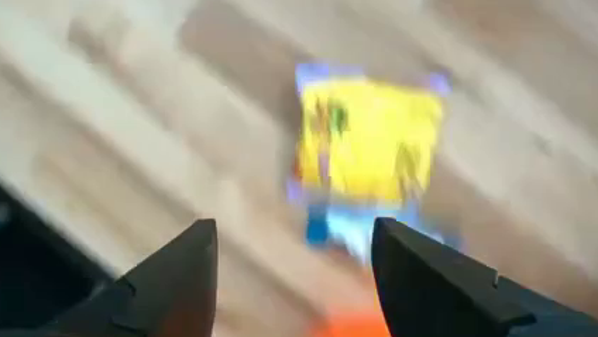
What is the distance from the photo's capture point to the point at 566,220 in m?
0.26

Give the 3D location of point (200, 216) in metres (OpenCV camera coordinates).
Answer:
(-0.068, 0.033, 0.311)

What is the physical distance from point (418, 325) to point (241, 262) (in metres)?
0.24

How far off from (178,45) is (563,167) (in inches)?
8.82

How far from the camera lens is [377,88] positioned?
248 millimetres

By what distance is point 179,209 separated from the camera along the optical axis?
313mm

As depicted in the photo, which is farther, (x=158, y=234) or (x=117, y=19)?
(x=158, y=234)

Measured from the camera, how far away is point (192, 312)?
7.7 cm

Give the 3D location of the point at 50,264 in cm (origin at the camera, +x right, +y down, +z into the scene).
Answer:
(-20.2, 7.8, 35.5)

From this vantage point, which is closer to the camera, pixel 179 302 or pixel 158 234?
pixel 179 302

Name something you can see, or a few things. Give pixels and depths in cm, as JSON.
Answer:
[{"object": "yellow candy", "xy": [371, 137], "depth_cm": 25.6}]

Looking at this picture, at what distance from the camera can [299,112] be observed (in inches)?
10.62

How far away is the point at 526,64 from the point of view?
0.24 m

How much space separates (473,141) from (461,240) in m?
0.06

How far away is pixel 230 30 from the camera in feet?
0.85

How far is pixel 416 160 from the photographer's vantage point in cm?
26.1

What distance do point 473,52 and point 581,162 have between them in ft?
0.26

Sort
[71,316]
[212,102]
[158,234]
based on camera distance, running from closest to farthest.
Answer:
[71,316] → [212,102] → [158,234]
